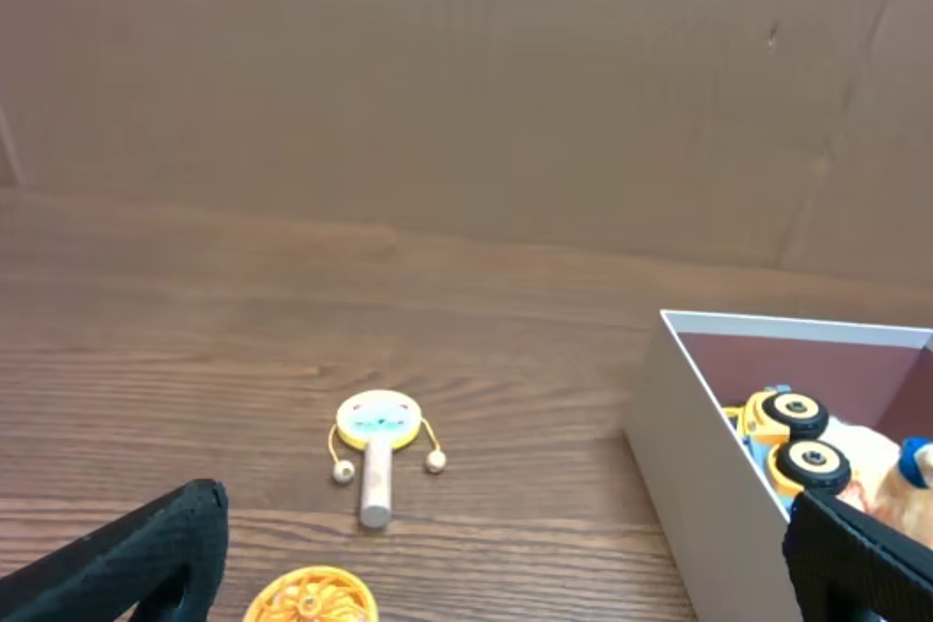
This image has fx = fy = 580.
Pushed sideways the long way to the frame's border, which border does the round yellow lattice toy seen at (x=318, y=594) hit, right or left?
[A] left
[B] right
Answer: B
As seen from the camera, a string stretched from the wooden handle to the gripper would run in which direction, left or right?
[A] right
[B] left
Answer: A
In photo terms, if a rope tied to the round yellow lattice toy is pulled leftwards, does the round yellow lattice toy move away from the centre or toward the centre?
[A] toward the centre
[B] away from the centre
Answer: B
